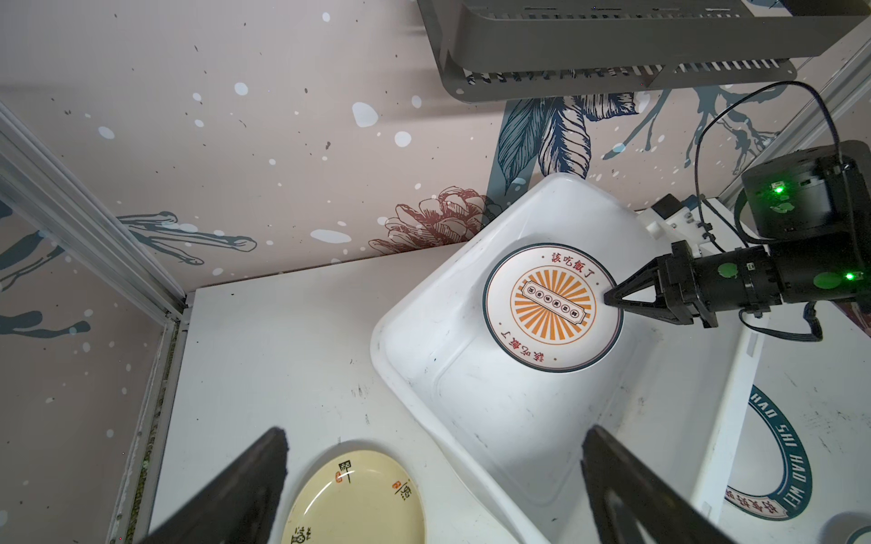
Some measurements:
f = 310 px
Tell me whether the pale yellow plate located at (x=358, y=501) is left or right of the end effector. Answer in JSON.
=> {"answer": "left"}
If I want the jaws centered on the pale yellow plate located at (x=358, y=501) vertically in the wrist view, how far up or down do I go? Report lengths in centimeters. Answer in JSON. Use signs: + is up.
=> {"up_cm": -29.6}
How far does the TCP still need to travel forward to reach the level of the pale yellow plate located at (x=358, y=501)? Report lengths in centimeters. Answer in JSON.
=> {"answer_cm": 14.0}
